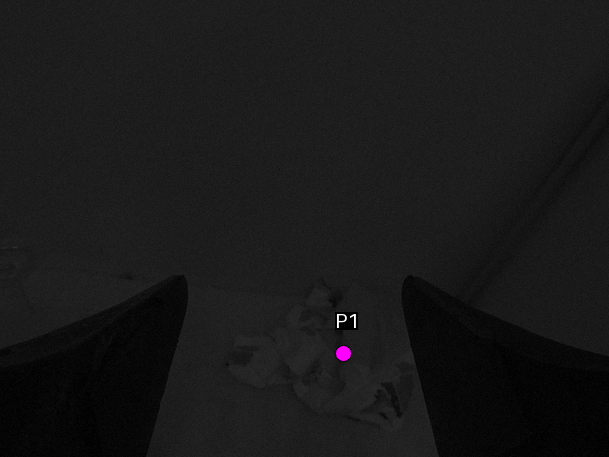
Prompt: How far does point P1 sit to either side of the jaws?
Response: 0.060 meters right

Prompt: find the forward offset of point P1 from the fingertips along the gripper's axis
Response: About 0.131 meters

